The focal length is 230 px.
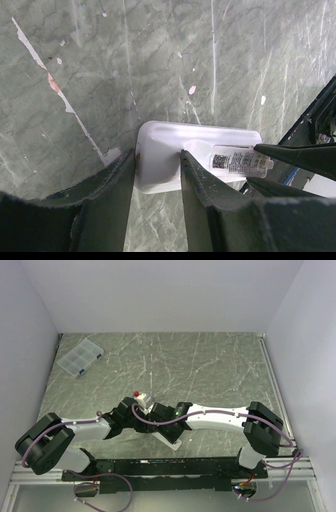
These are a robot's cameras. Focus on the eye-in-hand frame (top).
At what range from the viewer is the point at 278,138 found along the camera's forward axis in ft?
0.923

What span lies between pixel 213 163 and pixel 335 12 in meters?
0.315

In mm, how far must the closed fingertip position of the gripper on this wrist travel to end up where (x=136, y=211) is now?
49

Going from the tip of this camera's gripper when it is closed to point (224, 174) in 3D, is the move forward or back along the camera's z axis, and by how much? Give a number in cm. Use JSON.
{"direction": "forward", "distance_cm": 2.9}

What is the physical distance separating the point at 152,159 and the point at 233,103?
104mm

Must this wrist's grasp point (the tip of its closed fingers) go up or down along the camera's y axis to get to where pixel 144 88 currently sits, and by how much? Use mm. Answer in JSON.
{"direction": "up", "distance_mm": 43}

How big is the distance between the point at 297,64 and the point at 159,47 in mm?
207

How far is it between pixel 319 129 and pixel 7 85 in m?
0.384

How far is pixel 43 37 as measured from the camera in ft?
0.358

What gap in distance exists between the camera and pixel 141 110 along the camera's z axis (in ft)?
0.496

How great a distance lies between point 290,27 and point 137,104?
21.1cm

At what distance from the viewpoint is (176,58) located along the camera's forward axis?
0.161 metres

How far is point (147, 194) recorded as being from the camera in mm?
167

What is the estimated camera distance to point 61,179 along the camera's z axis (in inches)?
5.00

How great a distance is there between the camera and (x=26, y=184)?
0.382 ft

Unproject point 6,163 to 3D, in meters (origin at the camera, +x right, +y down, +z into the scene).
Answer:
(-0.079, 0.018, 0.109)

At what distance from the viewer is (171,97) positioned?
165mm

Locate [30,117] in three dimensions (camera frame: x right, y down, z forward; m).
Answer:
(-0.069, -0.004, 0.112)

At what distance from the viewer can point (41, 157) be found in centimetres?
11.8

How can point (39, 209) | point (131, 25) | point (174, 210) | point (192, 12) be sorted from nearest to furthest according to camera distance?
point (39, 209) < point (131, 25) < point (192, 12) < point (174, 210)

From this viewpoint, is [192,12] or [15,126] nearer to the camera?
[15,126]

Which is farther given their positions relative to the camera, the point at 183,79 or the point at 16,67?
the point at 183,79

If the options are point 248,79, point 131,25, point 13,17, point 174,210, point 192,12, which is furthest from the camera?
point 248,79

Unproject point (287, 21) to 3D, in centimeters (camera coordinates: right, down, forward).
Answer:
(12.9, -11.3, 24.4)

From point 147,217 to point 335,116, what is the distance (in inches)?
13.83

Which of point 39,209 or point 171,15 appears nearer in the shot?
point 39,209

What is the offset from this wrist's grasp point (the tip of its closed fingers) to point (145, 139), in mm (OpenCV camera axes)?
(-7, -10, -2)
